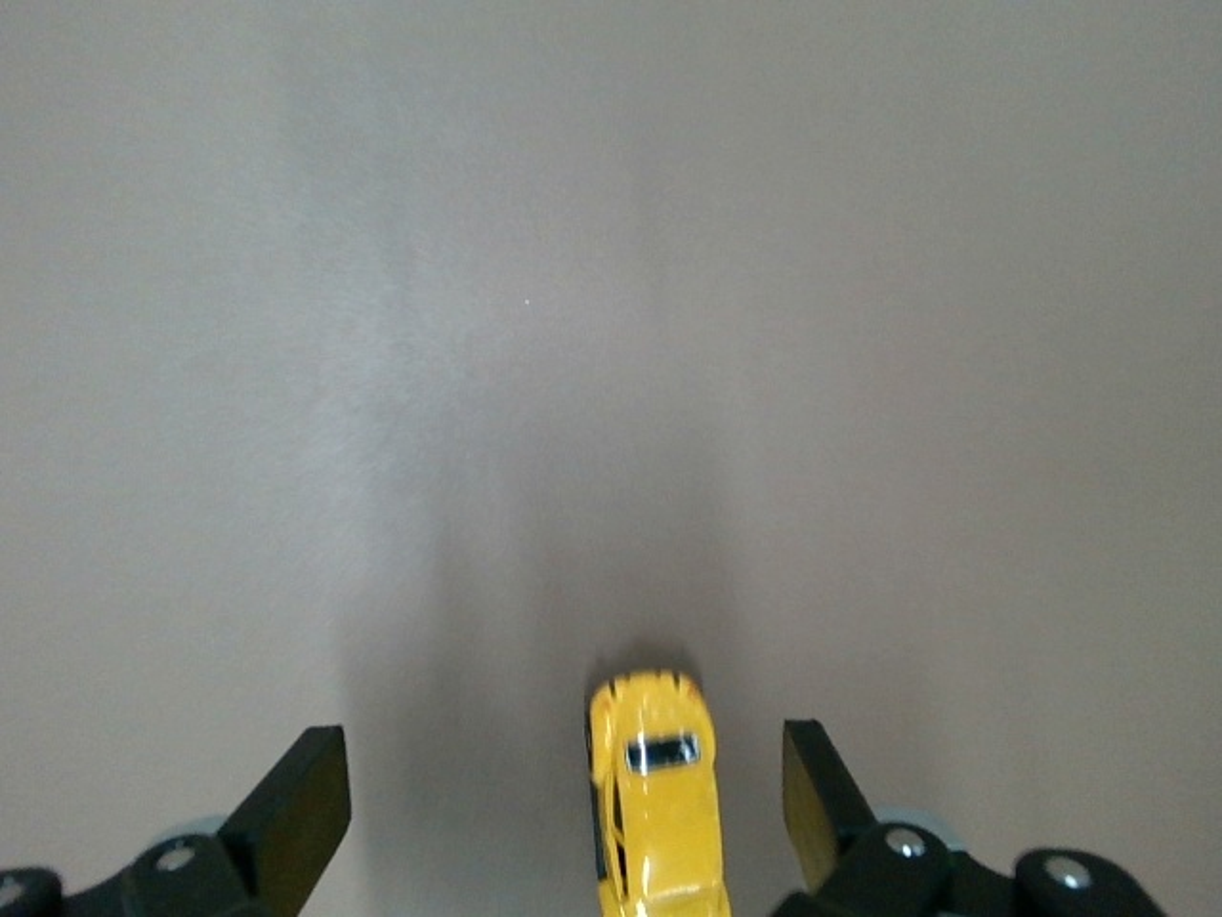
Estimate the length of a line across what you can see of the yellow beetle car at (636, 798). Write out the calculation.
True span ≈ 4.3 cm
Opposite edges: (592, 802), (716, 791)
Span in pixels = √((716 - 592)² + (802 - 791)²) = 124 px
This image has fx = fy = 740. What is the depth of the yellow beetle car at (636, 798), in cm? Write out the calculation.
Distance = focal length × true span / span in pixels = 740 × 4.3 / 124 = 25.7 cm
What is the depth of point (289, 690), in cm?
26.9
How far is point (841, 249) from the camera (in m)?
0.32
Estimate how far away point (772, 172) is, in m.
0.31
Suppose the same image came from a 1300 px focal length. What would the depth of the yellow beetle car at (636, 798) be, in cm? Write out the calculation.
Distance = focal length × true span / span in pixels = 1300 × 4.3 / 124 = 45.1 cm
